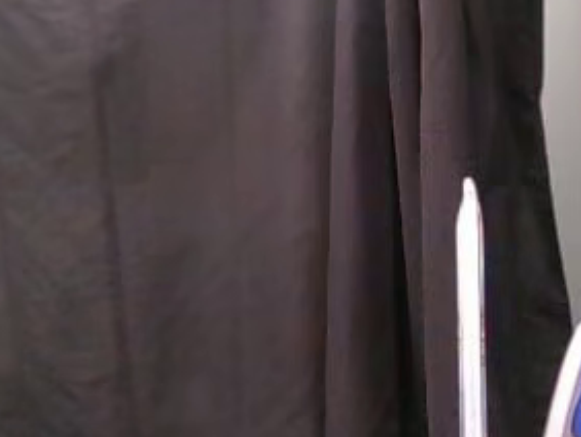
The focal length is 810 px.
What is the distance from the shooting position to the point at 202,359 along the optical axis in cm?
123.6

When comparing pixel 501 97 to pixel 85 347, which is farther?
pixel 85 347

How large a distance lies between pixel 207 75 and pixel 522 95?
1.571 ft

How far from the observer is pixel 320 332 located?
44.59 inches

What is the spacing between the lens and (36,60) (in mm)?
1291

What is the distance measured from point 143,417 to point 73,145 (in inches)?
16.55

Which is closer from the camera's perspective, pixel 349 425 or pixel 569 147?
pixel 349 425

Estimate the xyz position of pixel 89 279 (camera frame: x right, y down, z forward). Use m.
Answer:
(-0.295, 0.091, 1.278)

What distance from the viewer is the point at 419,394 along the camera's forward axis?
1034 millimetres

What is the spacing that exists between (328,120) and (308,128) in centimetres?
3.8

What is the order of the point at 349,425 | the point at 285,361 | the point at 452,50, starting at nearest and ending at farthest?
1. the point at 452,50
2. the point at 349,425
3. the point at 285,361

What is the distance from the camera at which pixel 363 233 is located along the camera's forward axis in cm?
105.8

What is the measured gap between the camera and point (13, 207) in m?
1.300

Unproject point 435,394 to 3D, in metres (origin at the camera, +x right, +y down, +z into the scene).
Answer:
(0.165, 0.200, 0.906)

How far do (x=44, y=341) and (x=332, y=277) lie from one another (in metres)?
0.486

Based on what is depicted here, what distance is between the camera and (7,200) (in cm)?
130.2

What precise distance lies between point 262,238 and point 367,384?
0.273 m

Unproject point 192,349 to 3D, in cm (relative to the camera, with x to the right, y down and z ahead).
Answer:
(-14.1, 19.4, 124.1)

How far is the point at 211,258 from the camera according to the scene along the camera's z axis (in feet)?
4.049

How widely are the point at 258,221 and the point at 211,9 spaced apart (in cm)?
32.3

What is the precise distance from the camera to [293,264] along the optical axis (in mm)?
1160

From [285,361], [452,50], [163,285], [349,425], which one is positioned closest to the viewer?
[452,50]

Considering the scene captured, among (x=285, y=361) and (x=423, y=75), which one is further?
(x=285, y=361)
